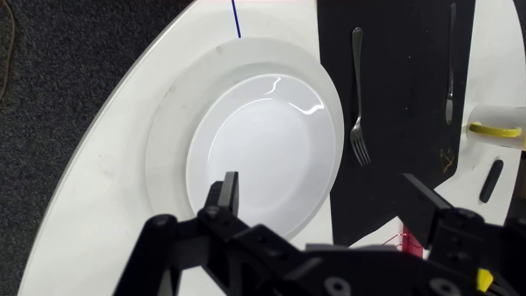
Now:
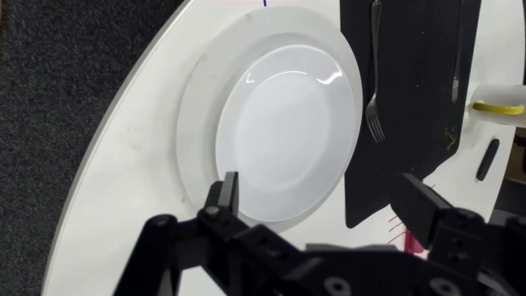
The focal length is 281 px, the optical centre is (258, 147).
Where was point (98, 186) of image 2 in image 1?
[69, 211]
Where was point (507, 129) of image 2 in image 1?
[511, 151]
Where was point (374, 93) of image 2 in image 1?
[359, 116]
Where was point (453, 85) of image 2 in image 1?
[446, 107]
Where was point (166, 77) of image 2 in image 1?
[138, 107]
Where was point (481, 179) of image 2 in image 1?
[485, 201]
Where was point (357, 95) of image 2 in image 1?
[337, 120]
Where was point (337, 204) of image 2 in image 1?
[323, 226]
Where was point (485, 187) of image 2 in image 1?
[489, 209]
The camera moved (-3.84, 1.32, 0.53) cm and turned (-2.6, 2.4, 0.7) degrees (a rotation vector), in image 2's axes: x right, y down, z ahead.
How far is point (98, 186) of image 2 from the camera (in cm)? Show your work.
Match in image 1: (69, 211)
Lens distortion: small
With the camera's turn undone = (69, 211) rotated by (2.6, -2.4, -0.7) degrees = (54, 202)
Shift in x = 54 − 98 = -44 px
Pixels from centre = 54 − 258 = -204 px
Depth = (focal length × move right − pixels from centre × move ahead) / shift = (281 × (-3.84) − (-204) × 0.53) / (-44) = (-1079.04 − (-108.12)) / (-44) = -970.92 / (-44) = 22.1 cm
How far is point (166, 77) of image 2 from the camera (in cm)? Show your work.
Match in image 1: (138, 107)
Lens distortion: small
With the camera's turn undone = (138, 107) rotated by (2.6, -2.4, -0.7) degrees = (122, 95)
Shift in x = 122 − 166 = -44 px
Pixels from centre = 122 − 258 = -136 px
Depth = (focal length × move right − pixels from centre × move ahead) / shift = (281 × (-3.84) − (-136) × 0.53) / (-44) = (-1079.04 − (-72.08)) / (-44) = -1006.96 / (-44) = 22.9 cm
